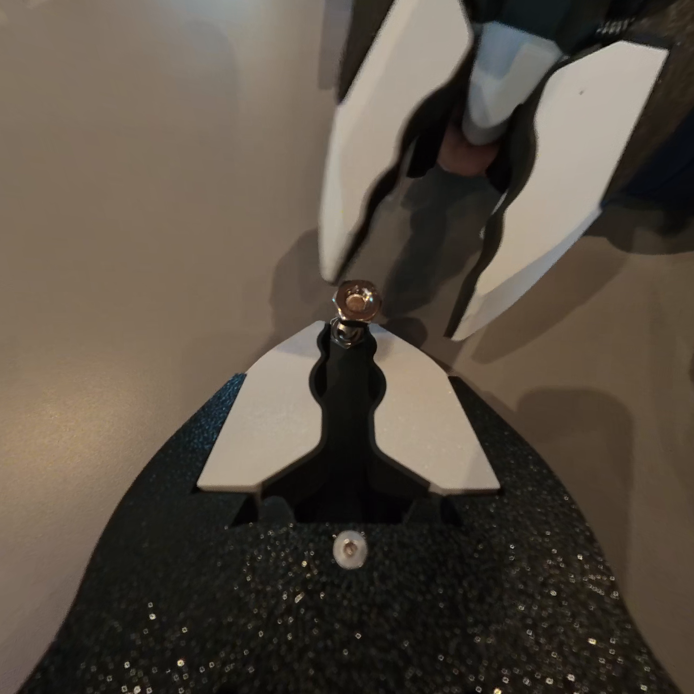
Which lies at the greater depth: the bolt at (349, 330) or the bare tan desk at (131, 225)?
the bare tan desk
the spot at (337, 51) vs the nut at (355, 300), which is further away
the spot at (337, 51)
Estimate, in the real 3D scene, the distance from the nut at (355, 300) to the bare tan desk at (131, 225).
0.132 m
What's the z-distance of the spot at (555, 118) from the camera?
0.083 m
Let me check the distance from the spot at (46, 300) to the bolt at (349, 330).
0.145 m
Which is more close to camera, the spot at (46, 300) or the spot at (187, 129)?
the spot at (46, 300)
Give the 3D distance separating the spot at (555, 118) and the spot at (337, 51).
0.194 m
